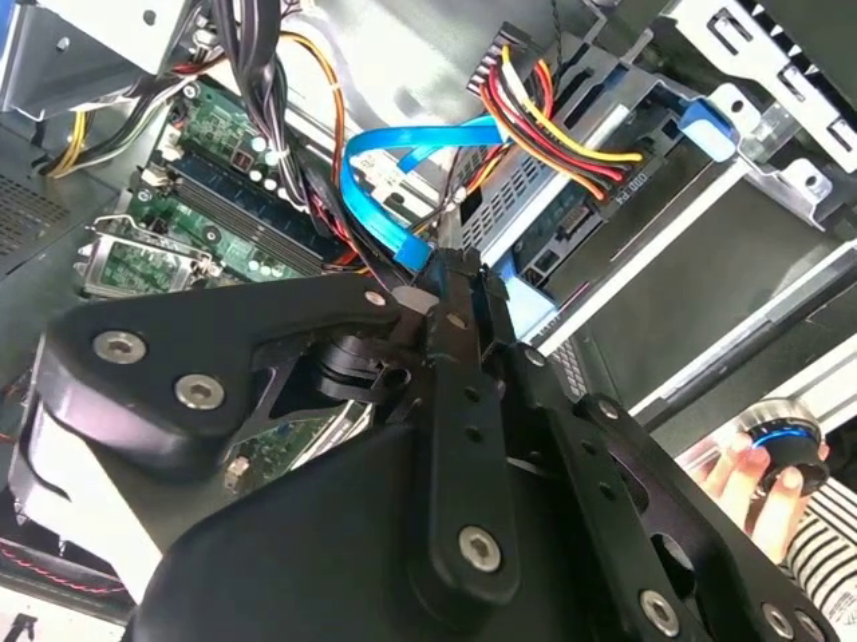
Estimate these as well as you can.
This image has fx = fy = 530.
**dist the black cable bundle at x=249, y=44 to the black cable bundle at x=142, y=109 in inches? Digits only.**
5.6

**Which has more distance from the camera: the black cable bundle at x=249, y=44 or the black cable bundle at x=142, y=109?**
black cable bundle at x=142, y=109

